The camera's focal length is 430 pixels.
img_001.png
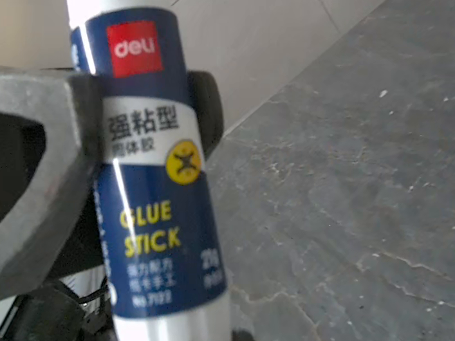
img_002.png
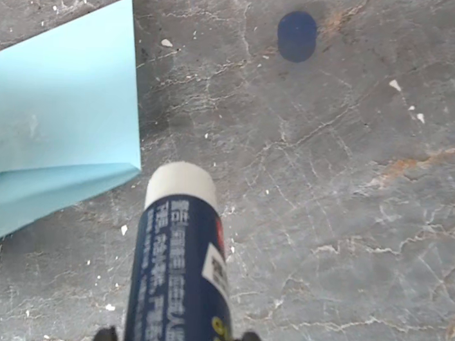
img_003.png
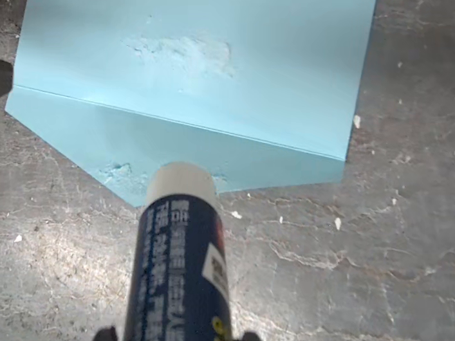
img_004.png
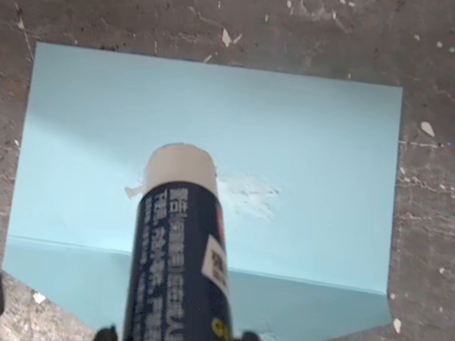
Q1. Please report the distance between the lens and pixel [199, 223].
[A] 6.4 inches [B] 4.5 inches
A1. B

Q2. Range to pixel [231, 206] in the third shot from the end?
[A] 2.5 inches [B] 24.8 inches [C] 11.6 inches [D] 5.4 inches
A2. C

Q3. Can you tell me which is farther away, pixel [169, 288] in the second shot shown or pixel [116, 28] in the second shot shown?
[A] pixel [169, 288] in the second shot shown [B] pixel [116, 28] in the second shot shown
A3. B

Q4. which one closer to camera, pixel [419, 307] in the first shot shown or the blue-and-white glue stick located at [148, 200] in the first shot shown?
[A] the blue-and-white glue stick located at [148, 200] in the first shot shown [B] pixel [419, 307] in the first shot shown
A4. A

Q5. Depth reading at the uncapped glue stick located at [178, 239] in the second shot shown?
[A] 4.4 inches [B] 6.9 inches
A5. A

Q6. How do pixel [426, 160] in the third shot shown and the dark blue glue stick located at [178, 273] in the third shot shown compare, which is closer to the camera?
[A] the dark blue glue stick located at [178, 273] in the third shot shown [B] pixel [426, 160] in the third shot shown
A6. A

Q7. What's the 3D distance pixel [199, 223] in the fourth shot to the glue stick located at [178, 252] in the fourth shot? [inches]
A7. 0.4 inches

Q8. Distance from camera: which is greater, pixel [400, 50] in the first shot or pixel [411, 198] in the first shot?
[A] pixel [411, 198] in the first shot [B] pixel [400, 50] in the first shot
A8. B

